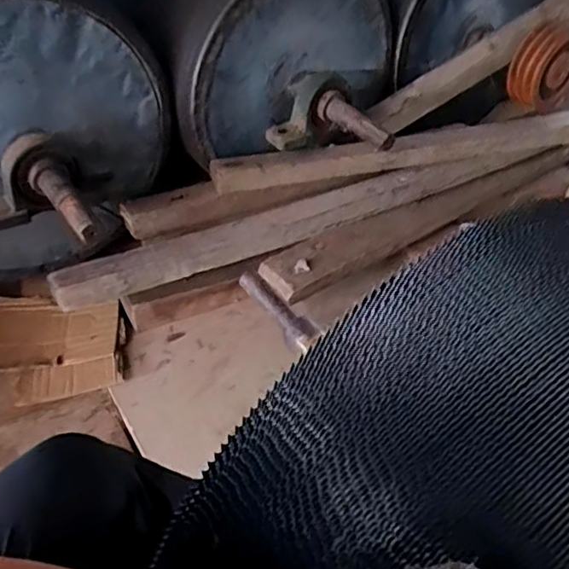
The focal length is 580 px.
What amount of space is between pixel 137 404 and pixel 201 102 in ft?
2.07

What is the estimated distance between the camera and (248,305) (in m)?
1.33

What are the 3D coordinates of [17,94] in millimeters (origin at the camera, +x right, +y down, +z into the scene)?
(-477, -340, 1046)

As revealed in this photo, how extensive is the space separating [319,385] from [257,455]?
6.0cm

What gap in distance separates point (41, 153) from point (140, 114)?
256 millimetres

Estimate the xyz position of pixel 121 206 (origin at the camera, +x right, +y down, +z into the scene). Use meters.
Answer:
(-0.336, -0.160, 1.206)

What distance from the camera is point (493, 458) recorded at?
322 millimetres

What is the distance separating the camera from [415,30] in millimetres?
1463

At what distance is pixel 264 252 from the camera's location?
4.045 feet

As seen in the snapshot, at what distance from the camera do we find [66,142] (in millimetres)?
1068

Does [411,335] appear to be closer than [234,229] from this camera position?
Yes

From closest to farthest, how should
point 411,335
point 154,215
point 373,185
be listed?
point 411,335
point 154,215
point 373,185

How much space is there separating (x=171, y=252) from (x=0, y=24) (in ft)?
1.57

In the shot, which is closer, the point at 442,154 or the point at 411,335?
the point at 411,335

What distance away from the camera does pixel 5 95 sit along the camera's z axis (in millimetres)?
1035

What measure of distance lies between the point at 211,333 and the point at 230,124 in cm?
46.4

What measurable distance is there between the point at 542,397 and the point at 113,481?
1.264 feet

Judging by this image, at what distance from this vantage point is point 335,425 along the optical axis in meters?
0.35

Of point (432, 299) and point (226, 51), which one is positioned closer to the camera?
point (432, 299)

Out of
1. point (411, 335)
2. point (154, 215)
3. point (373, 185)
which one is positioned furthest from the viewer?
point (373, 185)

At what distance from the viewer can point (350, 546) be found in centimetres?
32.4

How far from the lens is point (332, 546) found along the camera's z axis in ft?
1.08

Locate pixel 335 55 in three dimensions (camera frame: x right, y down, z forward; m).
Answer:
(0.120, -0.537, 1.351)
